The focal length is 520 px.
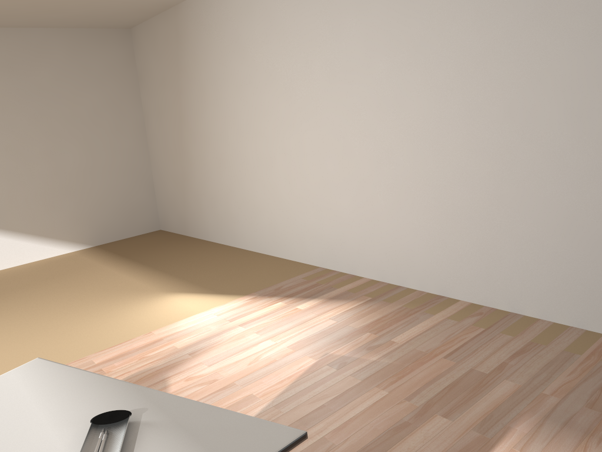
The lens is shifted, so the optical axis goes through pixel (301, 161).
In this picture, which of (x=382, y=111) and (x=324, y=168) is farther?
(x=324, y=168)

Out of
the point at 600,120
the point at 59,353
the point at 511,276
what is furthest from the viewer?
the point at 59,353

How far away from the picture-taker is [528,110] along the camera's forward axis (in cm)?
282

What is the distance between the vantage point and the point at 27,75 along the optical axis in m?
5.85

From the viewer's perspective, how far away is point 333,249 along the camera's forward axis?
4251mm

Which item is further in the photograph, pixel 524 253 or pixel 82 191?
pixel 82 191

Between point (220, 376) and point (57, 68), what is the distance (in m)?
4.67

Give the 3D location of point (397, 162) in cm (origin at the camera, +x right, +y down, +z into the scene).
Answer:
(67, 0, 358)

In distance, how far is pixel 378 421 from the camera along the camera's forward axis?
219 centimetres

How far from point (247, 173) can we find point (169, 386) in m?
2.60

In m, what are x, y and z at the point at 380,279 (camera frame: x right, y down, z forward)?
(0.59, 0.88, 3.89)

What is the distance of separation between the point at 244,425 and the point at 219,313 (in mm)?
2613

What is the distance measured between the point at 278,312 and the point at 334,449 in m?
1.50

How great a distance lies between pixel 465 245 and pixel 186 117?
11.9 feet

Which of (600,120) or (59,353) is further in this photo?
(59,353)

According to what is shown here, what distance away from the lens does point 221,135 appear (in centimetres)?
531

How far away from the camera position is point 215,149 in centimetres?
546

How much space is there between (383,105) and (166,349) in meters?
2.12

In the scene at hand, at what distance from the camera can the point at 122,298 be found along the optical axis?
166 inches

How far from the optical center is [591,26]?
2.52 meters

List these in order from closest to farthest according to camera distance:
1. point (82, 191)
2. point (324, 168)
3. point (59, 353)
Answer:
point (59, 353)
point (324, 168)
point (82, 191)

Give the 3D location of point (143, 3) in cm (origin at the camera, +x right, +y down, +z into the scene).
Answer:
(-164, -164, 538)

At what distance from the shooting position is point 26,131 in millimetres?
5849
